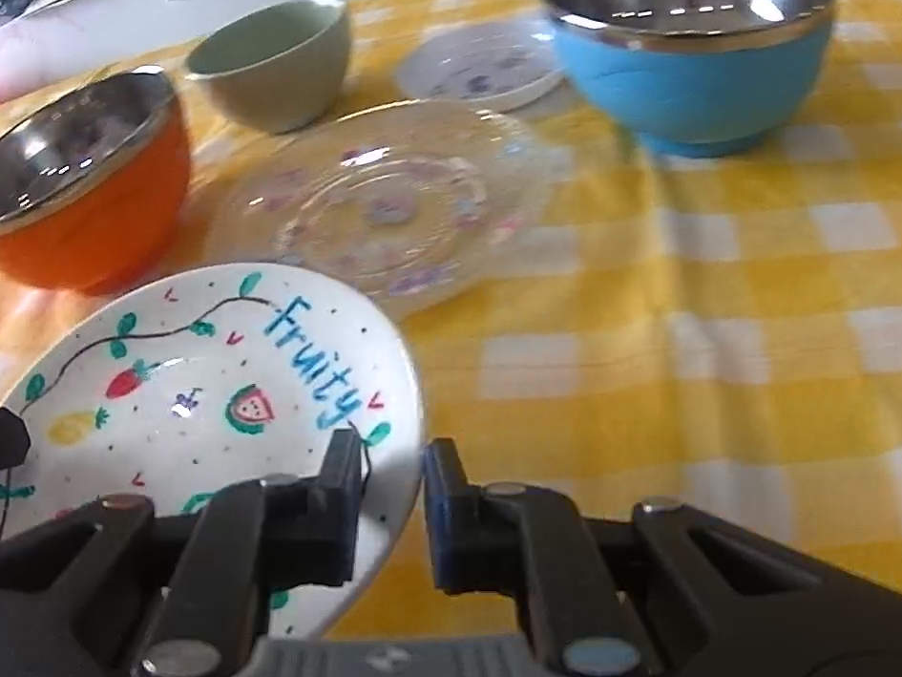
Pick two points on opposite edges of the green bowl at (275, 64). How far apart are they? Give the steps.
True size ≈ 8.2 cm
Edges: (209, 100), (352, 38)
Size in pixels = √((352 - 209)² + (100 - 38)²) = 156 px
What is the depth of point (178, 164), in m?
0.305
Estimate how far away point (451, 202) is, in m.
0.295
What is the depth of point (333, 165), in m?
0.339
